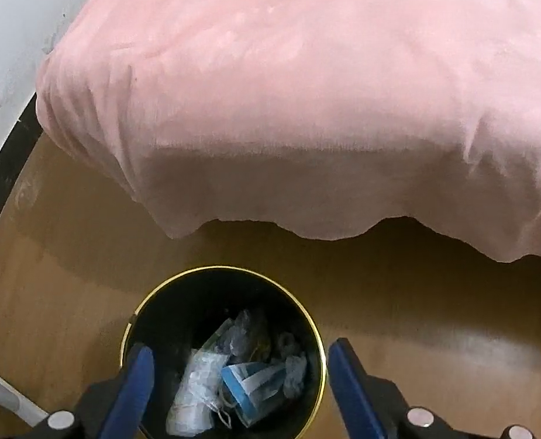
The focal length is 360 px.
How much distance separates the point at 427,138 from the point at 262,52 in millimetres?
162

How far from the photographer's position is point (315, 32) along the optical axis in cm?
31.2

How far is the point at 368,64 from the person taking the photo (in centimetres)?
28.2

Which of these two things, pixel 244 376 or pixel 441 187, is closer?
pixel 441 187

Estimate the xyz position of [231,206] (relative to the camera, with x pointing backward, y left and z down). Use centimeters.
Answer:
(-41.2, 4.5, -1.5)

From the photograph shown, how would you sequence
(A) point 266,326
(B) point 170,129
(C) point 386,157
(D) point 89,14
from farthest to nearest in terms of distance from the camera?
1. (A) point 266,326
2. (D) point 89,14
3. (B) point 170,129
4. (C) point 386,157

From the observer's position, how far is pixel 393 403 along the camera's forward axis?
3.20 inches

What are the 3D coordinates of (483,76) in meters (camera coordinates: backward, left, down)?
(-0.260, -0.189, -0.131)

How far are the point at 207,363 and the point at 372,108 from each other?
44.2 cm

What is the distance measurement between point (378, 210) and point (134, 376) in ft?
1.07

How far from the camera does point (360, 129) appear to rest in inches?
10.74

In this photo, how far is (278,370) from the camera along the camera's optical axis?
19.72 inches

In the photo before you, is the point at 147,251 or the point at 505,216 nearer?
the point at 505,216

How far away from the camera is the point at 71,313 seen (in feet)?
2.19

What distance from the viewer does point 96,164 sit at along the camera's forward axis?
47.8 centimetres

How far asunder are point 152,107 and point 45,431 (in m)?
0.31

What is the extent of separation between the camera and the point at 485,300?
577 mm

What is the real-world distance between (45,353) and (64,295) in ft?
0.46

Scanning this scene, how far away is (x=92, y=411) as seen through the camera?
73mm

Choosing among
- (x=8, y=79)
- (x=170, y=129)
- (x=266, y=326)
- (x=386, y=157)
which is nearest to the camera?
(x=386, y=157)

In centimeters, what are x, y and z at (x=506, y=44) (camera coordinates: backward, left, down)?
(-29.5, -25.8, -19.8)

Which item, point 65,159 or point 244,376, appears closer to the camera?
point 244,376

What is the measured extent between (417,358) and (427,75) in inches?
18.78
